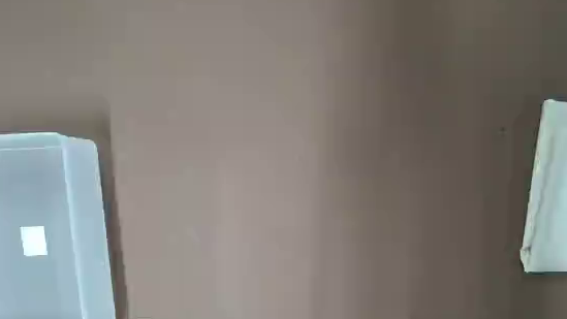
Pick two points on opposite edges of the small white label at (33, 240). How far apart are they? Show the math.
Real size ≈ 4.5 cm
Endpoints: (32, 226), (35, 255)
Size in the image = √((35 - 32)² + (255 - 226)²) = 29 px
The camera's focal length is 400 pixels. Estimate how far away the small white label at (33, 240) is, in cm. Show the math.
Distance from the camera = focal length · real size / size in the image = 400 · 4.5 / 29 = 62.1 cm
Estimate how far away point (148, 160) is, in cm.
59.8
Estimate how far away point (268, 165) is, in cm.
59.8
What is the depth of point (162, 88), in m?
0.58
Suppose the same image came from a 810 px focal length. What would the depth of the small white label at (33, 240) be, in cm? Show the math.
Distance from the camera = focal length · real size / size in the image = 810 · 4.5 / 29 = 125.7 cm
